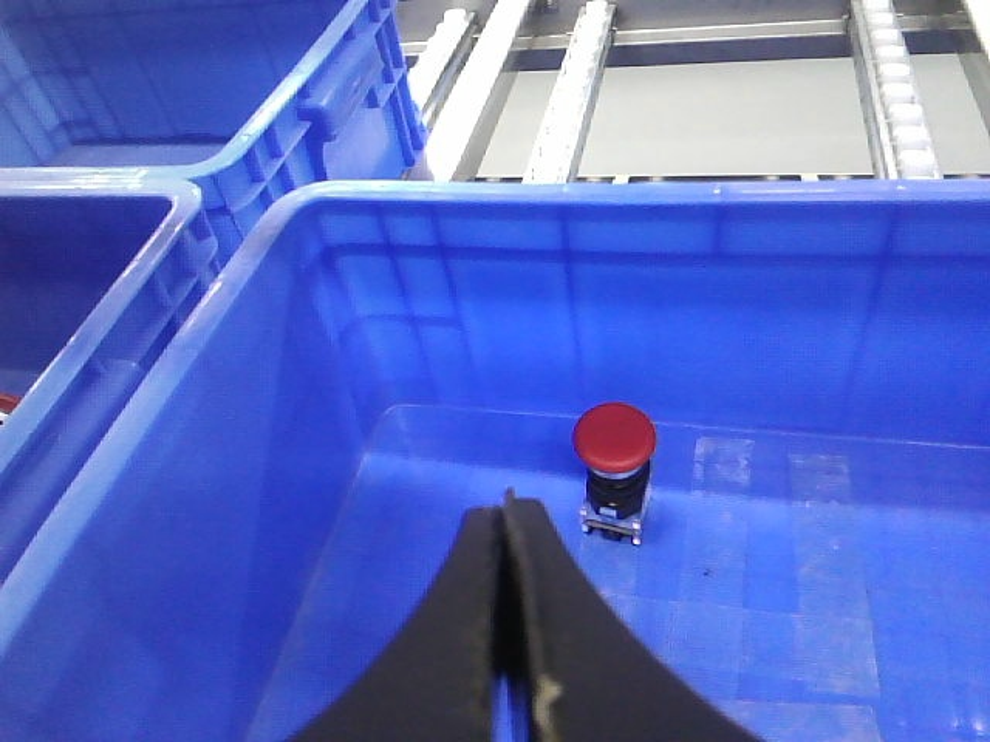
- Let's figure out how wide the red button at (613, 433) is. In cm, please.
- about 3.8 cm
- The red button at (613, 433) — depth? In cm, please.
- about 35.2 cm
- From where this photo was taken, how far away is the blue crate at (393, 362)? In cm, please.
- about 44.8 cm
